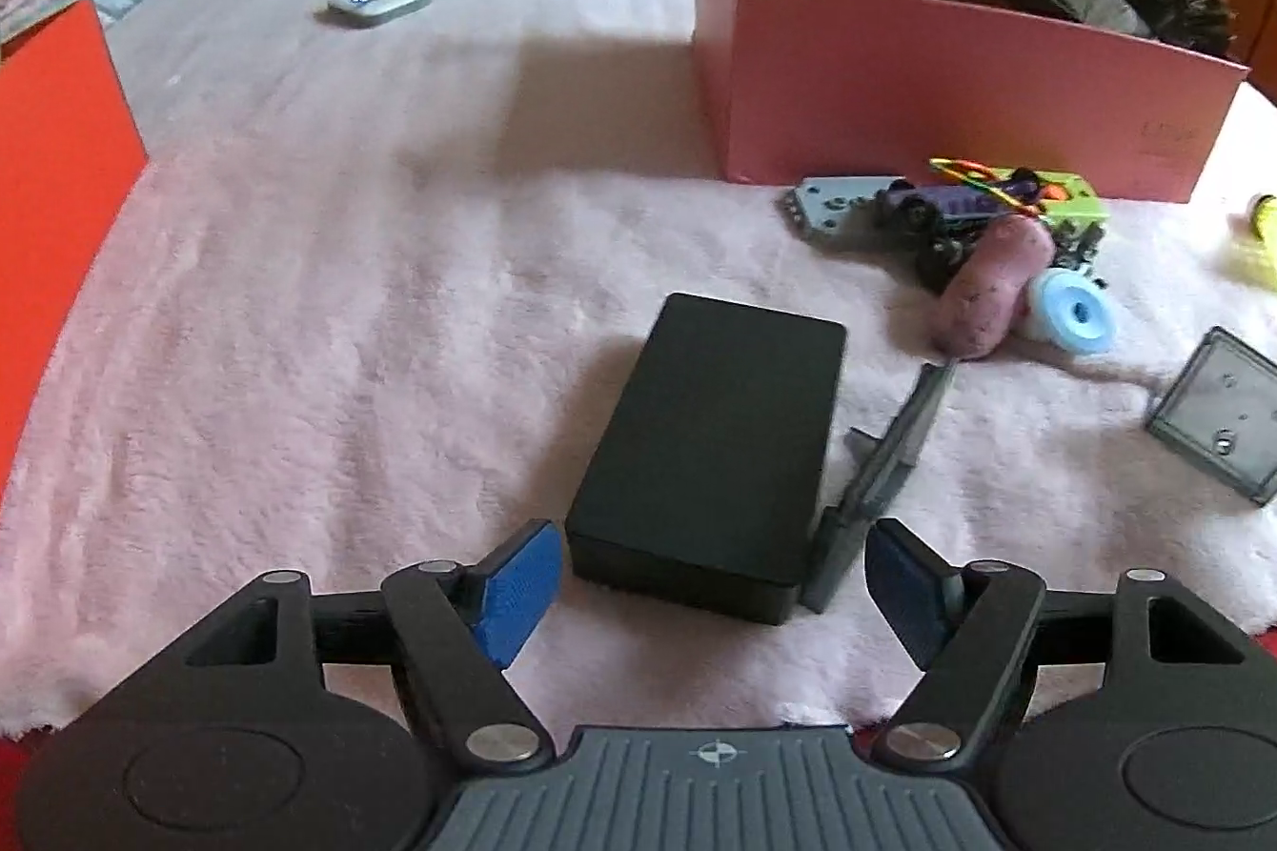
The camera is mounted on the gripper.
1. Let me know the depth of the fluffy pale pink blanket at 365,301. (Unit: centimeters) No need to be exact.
The depth is 25 cm.
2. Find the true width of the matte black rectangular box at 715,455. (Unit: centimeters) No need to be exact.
Just about 6 cm.
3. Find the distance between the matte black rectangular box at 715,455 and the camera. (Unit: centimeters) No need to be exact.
It's about 18 cm away.
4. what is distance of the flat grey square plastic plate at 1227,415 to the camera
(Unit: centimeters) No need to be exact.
Close to 21 cm.
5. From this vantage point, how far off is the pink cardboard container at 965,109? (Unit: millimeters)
Maybe 290 mm.
